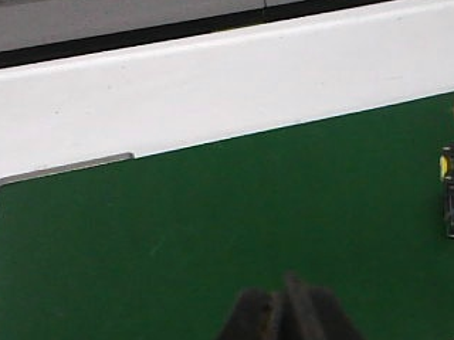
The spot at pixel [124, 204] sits 0.372 m from the camera.
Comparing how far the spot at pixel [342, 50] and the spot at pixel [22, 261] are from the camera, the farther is the spot at pixel [342, 50].
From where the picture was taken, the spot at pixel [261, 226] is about 0.351 m away.
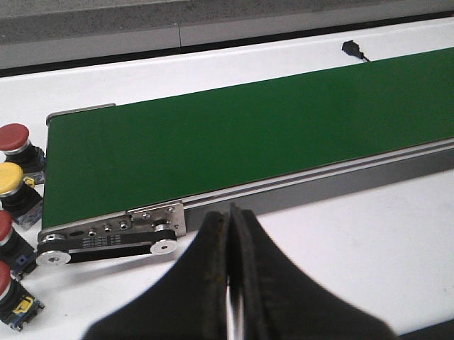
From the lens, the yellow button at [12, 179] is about 0.346 m away.
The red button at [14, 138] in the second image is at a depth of 0.379 m.
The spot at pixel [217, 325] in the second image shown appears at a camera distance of 0.066 m.
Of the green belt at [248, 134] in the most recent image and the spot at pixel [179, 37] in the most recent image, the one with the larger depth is the spot at pixel [179, 37] in the most recent image.
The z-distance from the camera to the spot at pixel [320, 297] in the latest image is 0.068 m.
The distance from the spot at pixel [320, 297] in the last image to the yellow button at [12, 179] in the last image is 0.361 m.
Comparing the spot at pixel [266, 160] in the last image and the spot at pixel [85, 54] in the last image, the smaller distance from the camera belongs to the spot at pixel [266, 160] in the last image.
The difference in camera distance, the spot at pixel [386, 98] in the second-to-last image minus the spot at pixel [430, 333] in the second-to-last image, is 0.190 m.
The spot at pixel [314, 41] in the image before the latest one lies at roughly 0.540 m from the camera.
